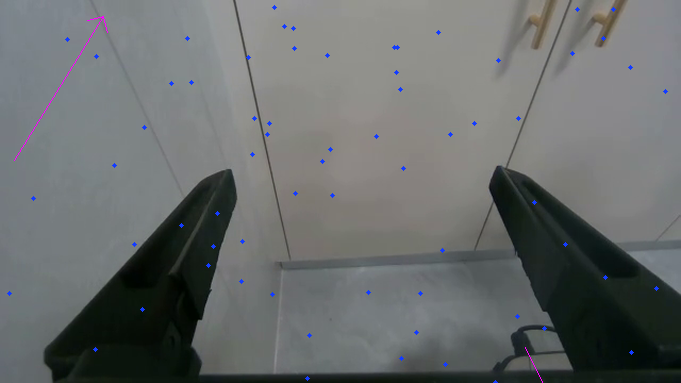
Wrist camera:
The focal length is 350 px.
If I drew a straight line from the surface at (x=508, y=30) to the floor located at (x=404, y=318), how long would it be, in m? That's roughly 0.552 metres.
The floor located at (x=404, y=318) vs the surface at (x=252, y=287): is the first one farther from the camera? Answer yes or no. Yes.
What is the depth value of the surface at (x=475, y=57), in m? Its depth is about 0.431 metres.
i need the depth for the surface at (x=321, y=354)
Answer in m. Depth: 0.667 metres.
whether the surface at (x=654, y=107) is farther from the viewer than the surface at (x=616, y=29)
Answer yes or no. Yes.
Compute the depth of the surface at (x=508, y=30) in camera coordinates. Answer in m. 0.411 metres from the camera.
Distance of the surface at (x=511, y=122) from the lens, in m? Around 0.504 metres.
